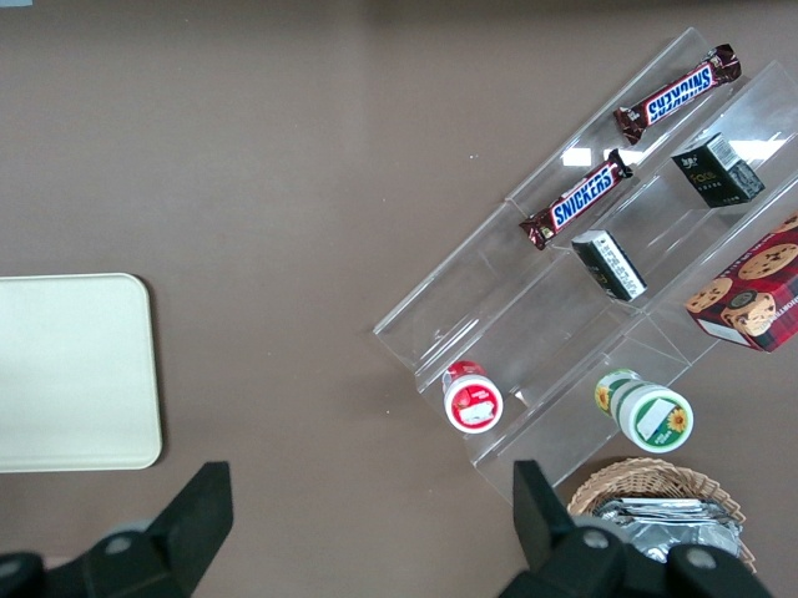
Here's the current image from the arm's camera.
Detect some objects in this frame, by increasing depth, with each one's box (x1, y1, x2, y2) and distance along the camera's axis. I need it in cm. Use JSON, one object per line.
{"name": "white bottle red label", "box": [443, 361, 502, 434], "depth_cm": 42.7}
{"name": "small black box", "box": [572, 230, 647, 301], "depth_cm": 45.2}
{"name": "chocolate bar", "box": [520, 150, 632, 249], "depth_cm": 52.9}
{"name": "clear acrylic organizer", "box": [374, 29, 798, 500], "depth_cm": 61.6}
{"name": "wicker basket", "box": [567, 458, 756, 573], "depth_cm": 62.6}

